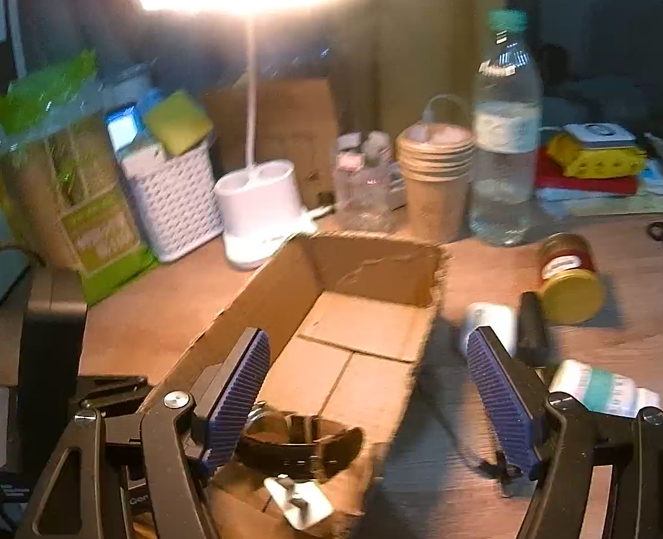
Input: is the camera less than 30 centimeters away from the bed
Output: I don't see a bed.
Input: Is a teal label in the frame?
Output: Yes.
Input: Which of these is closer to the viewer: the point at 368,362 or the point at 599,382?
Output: The point at 599,382.
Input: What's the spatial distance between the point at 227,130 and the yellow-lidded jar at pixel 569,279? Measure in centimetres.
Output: 38.3 centimeters.
